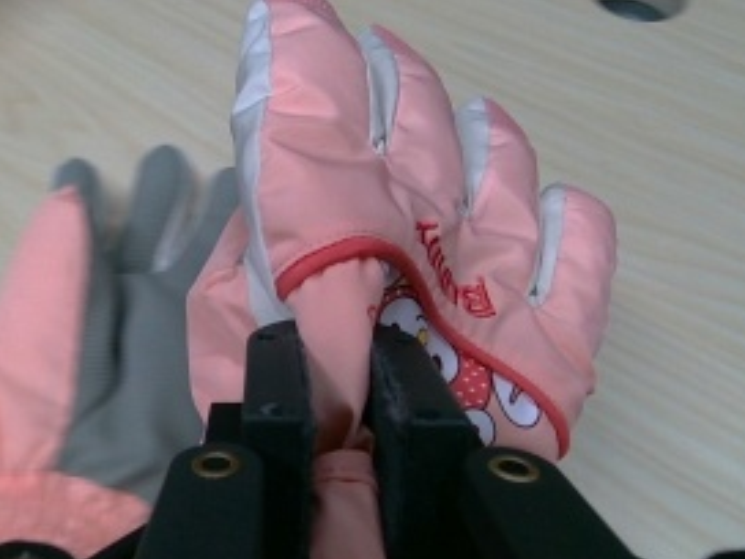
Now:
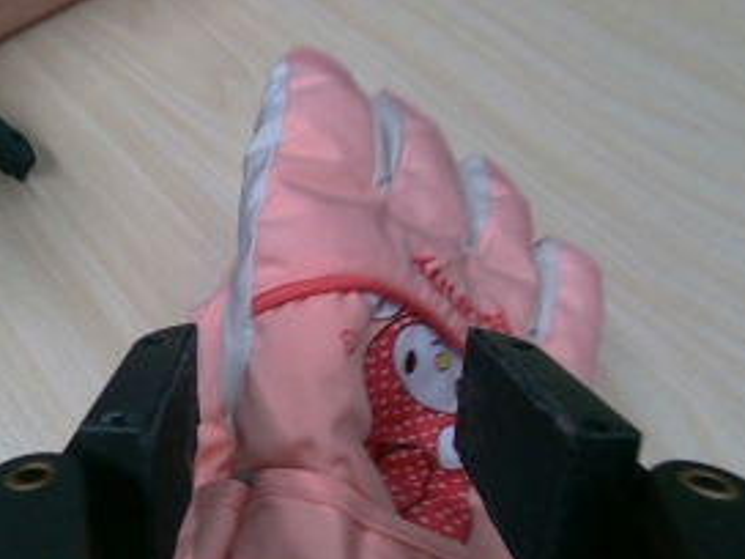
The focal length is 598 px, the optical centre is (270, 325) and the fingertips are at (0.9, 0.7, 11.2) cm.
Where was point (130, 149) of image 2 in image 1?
out of view
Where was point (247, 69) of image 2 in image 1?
[38, 95]
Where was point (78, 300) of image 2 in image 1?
out of view
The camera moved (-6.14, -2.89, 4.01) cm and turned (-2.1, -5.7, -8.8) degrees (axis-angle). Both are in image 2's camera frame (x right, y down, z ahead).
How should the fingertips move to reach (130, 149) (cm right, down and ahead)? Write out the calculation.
In image 1: out of view, so can't triangulate
Estimated depth ≈ 26.7 cm
Right of the camera = (x − centre x) × depth ÷ focal length = (130 − 270) × 26.7 ÷ 598 = -6.3 cm
Down from the camera = (y − centre y) × depth ÷ focal length = (149 − 325) × 26.7 ÷ 598 = -7.9 cm
From the fingertips = (right, down, depth) − fingertips = (-6.3, -7.9, 26.7) − (0.9, 0.7, 11.2) = (-7.2, -8.6, 15.5) cm
Is that point where the fingertips would close? no
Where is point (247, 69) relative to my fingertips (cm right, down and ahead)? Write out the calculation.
In image 1: (38, 95)
Lens distortion: small
Without the rotation = (38, 95) rotated by (2.1, 5.7, 8.8) degrees = (139, 49)
Shift in x = 139 − 247 = -108 px
Pixels from centre = 139 − 270 = -131 px
Depth = (focal length × move right − pixels from centre × move ahead) ÷ shift = (598 × (-6.14) − (-131) × 4.01) ÷ (-108) = (-3671.72 − (-525.31)) ÷ (-108) = -3146.41 ÷ (-108) = 29.1 cm
Right of the camera = (x − centre x) × depth ÷ focal length = (247 − 270) × 29.1 ÷ 598 = -1.1 cm
Down from the camera = (y − centre y) × depth ÷ focal length = (69 − 325) × 29.1 ÷ 598 = -12.5 cm
From the fingertips = (right, down, depth) − fingertips = (-1.1, -12.5, 29.1) − (0.9, 0.7, 11.2) = (-2.0, -13.2, 17.9) cm
Is that point where the fingertips would close? no
